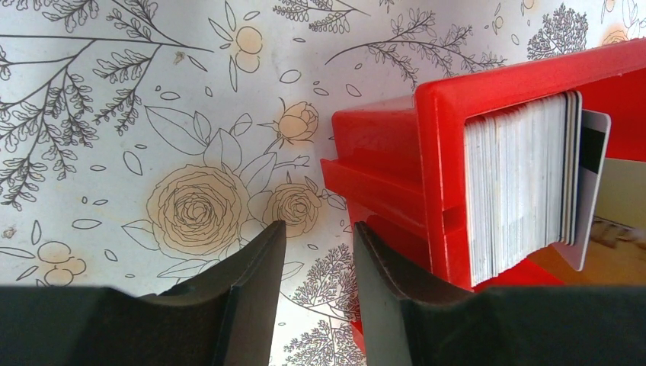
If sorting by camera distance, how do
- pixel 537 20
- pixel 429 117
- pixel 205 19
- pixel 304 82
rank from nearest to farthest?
pixel 429 117, pixel 205 19, pixel 304 82, pixel 537 20

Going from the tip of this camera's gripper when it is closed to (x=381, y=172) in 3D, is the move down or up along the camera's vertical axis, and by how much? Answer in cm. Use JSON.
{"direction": "up", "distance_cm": 2.4}

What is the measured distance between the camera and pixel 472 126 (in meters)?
0.088

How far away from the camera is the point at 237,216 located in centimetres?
14.2

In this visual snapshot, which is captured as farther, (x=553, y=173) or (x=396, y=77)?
(x=396, y=77)

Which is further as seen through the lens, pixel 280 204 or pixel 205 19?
pixel 280 204

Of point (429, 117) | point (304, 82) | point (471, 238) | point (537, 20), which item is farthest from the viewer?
point (537, 20)

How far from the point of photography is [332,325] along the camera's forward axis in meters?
0.175

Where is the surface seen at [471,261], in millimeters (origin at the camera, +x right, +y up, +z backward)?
(45, -23, -100)

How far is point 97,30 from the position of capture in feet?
0.359

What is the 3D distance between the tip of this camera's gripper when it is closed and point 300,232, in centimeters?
1.2

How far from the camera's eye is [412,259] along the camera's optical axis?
0.111 m

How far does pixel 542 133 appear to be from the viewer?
10.1cm

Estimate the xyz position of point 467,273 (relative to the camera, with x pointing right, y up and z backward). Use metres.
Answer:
(0.041, -0.025, -0.094)

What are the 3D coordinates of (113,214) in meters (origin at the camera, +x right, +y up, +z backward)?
(-0.080, -0.011, -0.123)

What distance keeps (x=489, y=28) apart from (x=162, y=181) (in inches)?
7.17

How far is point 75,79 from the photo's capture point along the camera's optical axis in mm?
110

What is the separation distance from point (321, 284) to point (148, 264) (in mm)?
81

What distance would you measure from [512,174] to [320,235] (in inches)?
3.54

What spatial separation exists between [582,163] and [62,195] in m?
0.181

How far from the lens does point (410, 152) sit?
101 millimetres

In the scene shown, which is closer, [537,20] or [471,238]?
[471,238]

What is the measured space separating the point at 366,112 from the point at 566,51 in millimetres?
170

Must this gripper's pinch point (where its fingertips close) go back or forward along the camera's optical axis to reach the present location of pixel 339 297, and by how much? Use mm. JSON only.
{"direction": "forward", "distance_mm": 24}

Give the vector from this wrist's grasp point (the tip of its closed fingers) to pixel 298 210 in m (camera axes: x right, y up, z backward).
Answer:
(-0.010, 0.008, -0.004)

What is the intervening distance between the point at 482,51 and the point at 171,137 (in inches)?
6.49

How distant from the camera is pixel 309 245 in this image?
160mm
